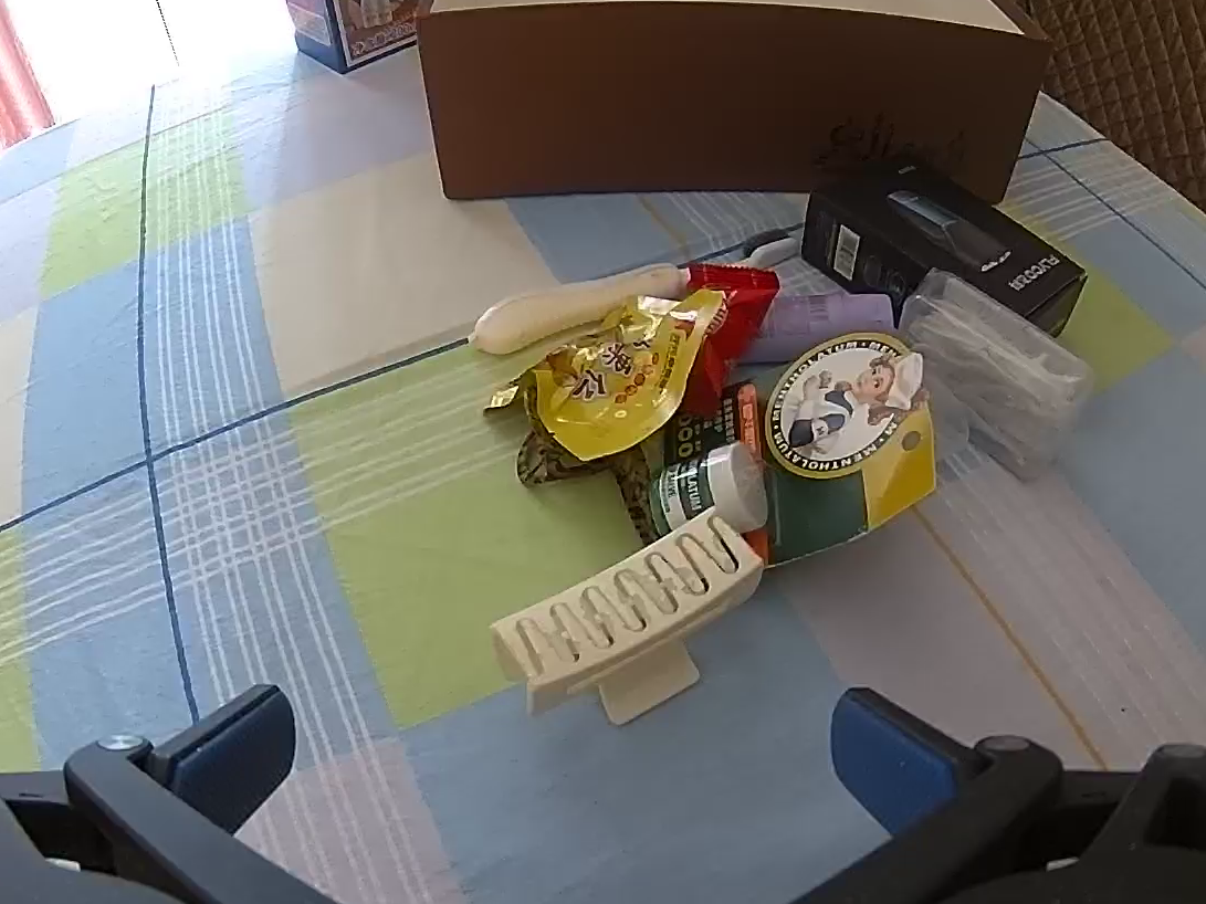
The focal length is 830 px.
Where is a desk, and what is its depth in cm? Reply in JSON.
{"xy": [137, 410], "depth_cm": 37.6}
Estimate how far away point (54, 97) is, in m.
1.184
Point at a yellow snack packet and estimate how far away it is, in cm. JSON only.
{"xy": [620, 376], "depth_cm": 31.3}
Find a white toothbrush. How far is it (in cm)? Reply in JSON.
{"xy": [580, 304], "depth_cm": 38.8}
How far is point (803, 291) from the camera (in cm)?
40.0
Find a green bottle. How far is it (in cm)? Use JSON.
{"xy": [708, 492], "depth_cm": 27.9}
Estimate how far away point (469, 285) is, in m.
0.411
